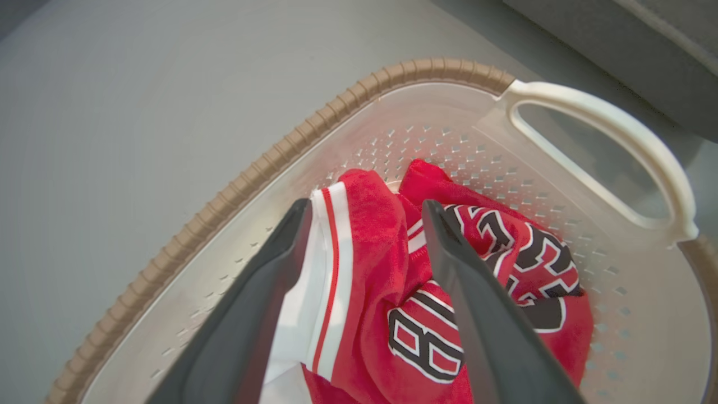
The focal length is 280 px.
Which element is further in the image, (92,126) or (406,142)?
(92,126)

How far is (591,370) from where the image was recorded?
168mm

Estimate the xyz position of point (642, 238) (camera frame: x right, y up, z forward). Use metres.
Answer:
(0.156, -0.024, 0.144)

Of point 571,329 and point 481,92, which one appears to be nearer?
point 481,92

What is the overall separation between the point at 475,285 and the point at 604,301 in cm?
17.7

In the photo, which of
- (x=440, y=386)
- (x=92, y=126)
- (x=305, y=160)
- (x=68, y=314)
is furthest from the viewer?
(x=92, y=126)

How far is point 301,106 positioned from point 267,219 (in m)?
0.20

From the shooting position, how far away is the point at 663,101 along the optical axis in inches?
9.85

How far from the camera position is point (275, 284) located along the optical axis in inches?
2.89

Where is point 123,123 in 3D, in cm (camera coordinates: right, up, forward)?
(-26.6, 8.1, 29.9)

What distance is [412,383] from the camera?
16.7 cm

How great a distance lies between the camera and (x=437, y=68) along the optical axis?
0.14 metres

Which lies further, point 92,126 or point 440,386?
point 92,126

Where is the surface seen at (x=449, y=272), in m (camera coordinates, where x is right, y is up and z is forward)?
(0.026, -0.023, 0.080)

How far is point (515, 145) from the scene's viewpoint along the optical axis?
163mm

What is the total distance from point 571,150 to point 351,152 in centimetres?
28.0

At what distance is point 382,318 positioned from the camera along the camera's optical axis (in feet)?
0.58

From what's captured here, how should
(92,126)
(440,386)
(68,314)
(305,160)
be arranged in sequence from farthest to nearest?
(92,126)
(68,314)
(440,386)
(305,160)

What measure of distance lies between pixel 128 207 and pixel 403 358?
30.3 cm

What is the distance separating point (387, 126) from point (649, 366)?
201 millimetres

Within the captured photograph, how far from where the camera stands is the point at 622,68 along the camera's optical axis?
0.25 metres

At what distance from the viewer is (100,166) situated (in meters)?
0.29

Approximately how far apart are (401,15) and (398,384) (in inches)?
15.08
